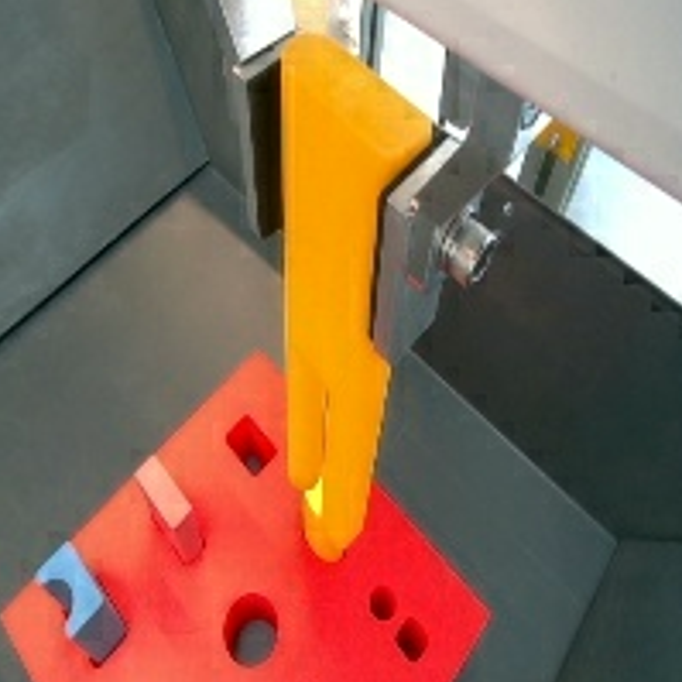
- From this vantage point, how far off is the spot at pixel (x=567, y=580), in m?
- About 0.420 meters from the camera.
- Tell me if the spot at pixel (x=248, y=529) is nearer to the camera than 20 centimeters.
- Nope.
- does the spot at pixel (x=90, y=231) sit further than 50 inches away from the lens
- Nope.
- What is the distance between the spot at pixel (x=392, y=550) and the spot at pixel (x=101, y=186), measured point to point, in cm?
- That's roughly 39.3 centimeters.
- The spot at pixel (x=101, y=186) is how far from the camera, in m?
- That's 0.531 meters.
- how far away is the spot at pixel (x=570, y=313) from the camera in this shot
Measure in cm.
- It's about 39.7 centimeters away.
